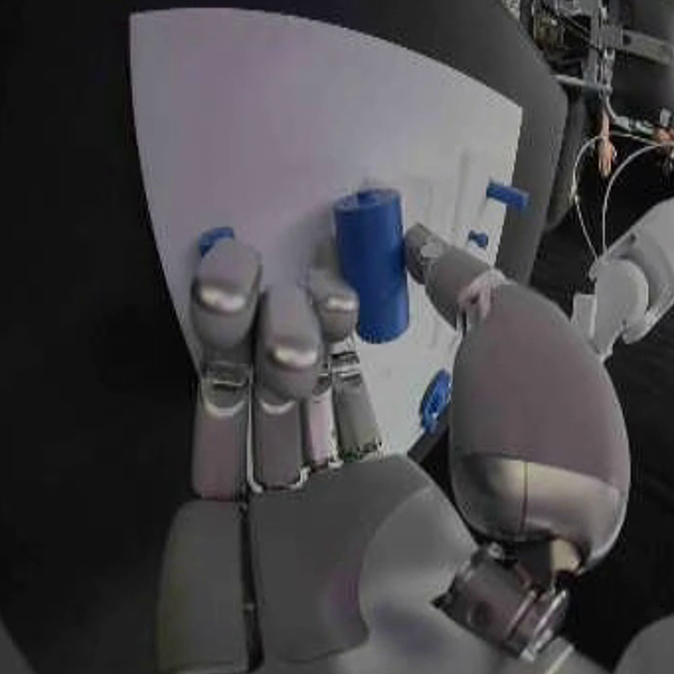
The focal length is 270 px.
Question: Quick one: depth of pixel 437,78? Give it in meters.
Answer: about 0.137 m

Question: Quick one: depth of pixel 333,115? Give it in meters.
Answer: about 0.112 m

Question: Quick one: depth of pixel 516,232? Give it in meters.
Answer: about 0.376 m

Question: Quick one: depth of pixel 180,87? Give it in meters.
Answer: about 0.071 m

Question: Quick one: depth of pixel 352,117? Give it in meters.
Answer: about 0.118 m

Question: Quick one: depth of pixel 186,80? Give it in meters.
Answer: about 0.071 m

